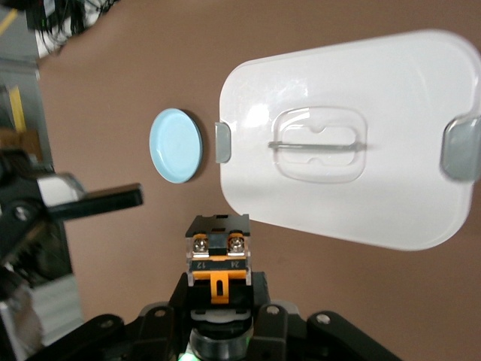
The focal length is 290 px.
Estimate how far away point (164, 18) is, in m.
0.70
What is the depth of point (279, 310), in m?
0.12
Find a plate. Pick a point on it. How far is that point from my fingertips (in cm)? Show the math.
Where the fingertips would meet: at (223, 287), depth ≈ 16.4 cm
Plate: at (176, 141), depth ≈ 72.6 cm
Ahead = object depth − fingertip depth = 72.6 − 16.4 = 56.2 cm
Right of the fingertips ≈ -15.4 cm
Down from the fingertips ≈ -16.1 cm
Straight-line distance = √(ahead² + right² + down²) = √(56.2² + (-15.4)² + (-16.1)²) = 60.5 cm
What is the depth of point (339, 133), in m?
0.36
